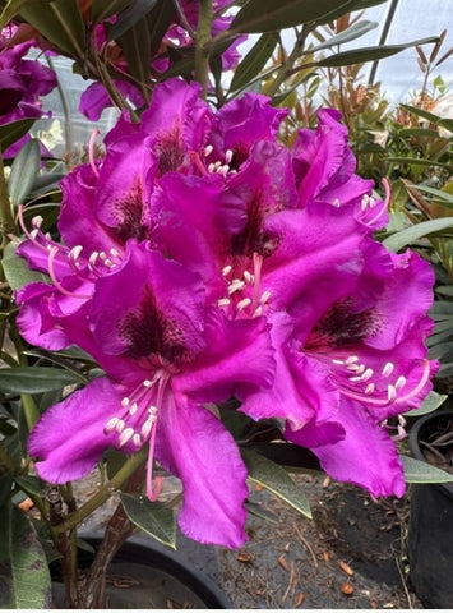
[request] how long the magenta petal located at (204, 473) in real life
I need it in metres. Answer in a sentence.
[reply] The estimated length of the magenta petal located at (204, 473) is 0.053 m.
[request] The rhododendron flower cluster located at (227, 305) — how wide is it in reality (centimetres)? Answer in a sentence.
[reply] The rhododendron flower cluster located at (227, 305) is approximately 15.4 cm in width.
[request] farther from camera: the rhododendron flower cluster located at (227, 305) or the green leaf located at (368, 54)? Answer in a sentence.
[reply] Comparing the rhododendron flower cluster located at (227, 305) with the green leaf located at (368, 54), the object at greater depth is the green leaf.
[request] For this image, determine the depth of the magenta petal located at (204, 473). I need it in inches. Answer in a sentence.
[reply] The distance from the camera to the magenta petal located at (204, 473) is 12.8 in.
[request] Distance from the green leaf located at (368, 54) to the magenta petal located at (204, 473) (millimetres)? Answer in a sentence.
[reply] The Euclidean distance from the magenta petal located at (204, 473) to the green leaf located at (368, 54) measures 261 mm.
